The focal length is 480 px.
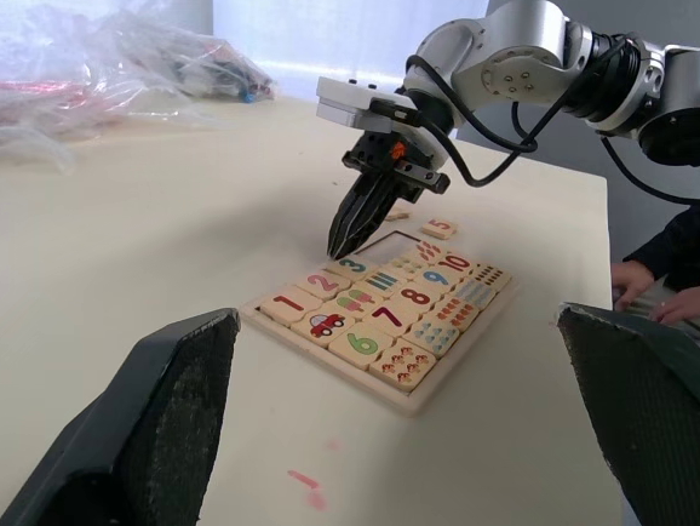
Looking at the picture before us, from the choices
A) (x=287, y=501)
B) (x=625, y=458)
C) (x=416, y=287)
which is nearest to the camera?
(x=625, y=458)

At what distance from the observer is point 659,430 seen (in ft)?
0.22

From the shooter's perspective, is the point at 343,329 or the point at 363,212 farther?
the point at 363,212

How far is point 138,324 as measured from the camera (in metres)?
0.27

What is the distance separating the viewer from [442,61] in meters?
0.35

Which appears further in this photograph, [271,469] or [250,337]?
[250,337]

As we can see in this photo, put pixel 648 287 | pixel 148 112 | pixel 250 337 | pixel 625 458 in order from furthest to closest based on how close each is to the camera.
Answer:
pixel 648 287, pixel 148 112, pixel 250 337, pixel 625 458

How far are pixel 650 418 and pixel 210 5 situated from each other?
3.936ft

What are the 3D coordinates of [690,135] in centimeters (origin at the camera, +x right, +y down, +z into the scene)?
(24.9, -9.3, 34.3)

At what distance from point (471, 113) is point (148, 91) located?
45.3 cm

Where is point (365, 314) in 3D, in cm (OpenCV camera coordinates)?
(1.0, 3.4, 31.3)

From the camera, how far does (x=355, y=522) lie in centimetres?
18.9

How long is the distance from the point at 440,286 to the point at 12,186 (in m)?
0.36

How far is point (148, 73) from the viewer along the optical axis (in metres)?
0.68

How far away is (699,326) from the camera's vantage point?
2.791ft

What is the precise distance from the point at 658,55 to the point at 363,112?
22.0 cm

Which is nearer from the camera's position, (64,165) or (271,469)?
(271,469)

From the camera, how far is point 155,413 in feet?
0.21

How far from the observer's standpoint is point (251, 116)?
0.73 metres

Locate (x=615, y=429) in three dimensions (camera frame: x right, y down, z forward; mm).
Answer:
(45, 28, 78)

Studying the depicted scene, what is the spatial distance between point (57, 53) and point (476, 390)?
22.23 inches

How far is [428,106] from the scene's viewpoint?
0.35 m

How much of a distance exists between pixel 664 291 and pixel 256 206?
2.873 ft
